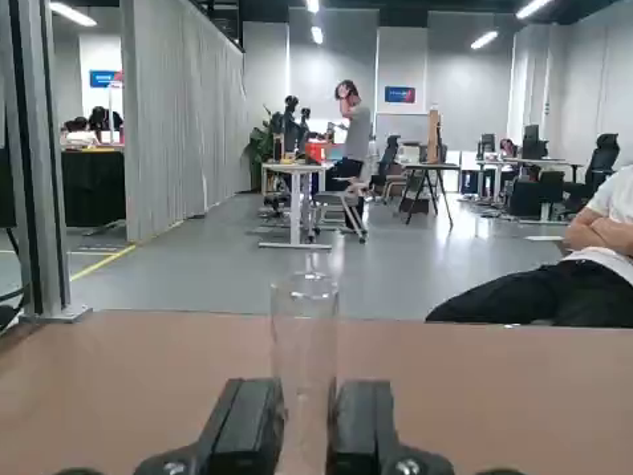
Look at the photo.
**camera to the person at [623, 246] distance pls
A: 4.73 metres
B: 8.46 metres
C: 1.48 metres
D: 2.65 metres**
C

**Which is more close to camera, point [531, 422] or point [147, 139]?
A: point [147, 139]
B: point [531, 422]**
B

**Who's farther from the camera here, point [118, 462] or point [527, 263]?
A: point [527, 263]
B: point [118, 462]**
A

**How far does point [584, 97] lie from the point of view of this shot?
A: 4.40 metres
B: 2.05 metres
C: 3.01 metres
D: 6.45 metres**
D

**Between point [584, 97] and the person at [623, 246], what's the distance?
A: 5.87 metres
B: 3.34 metres
C: 1.90 metres
D: 10.33 metres**
A

**Depth of point [451, 457] from the viewer?
A: 0.36 metres
B: 0.17 metres
C: 1.62 metres
D: 0.76 metres**
A

**Find the distance between point [577, 118] and the camera.
A: 26.90 metres
B: 3.23 metres
C: 13.27 metres
D: 6.55 metres**
D

